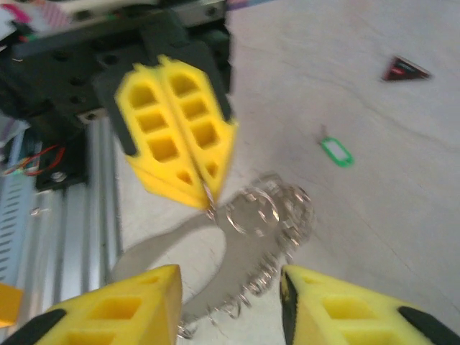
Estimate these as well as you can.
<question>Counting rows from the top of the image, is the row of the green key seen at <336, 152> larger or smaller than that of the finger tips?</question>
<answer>smaller</answer>
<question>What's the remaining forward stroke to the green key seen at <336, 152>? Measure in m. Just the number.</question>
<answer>0.255</answer>
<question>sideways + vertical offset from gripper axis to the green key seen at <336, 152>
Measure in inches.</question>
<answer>right: 5.2, then down: 2.2</answer>
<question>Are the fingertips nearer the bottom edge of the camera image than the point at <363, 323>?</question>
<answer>no</answer>
